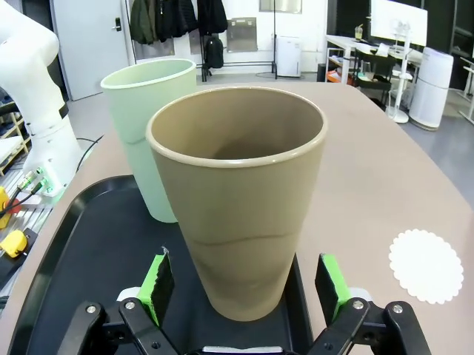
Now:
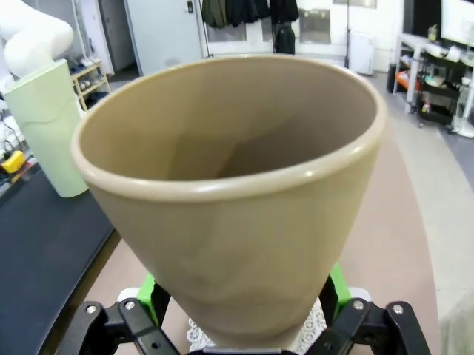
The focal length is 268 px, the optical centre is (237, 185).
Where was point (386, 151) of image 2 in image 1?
[411, 143]
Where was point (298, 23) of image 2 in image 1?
[225, 33]
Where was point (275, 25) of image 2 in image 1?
[203, 37]
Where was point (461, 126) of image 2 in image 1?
[394, 114]
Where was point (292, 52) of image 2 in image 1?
[221, 63]
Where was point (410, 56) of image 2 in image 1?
[339, 55]
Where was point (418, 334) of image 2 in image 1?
on the gripper
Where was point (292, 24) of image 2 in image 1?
[220, 34]
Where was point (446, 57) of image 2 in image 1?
[377, 53]
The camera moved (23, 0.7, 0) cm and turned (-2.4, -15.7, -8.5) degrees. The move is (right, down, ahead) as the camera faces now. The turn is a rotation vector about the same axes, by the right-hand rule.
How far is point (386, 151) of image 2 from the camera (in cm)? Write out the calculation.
Same point in image 1: (411, 143)
Lens distortion: too large to triangulate
Depth ≈ 30.5 cm
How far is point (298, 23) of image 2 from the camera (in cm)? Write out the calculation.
Same point in image 1: (225, 33)
Lens distortion: too large to triangulate
Depth ≈ 314.4 cm
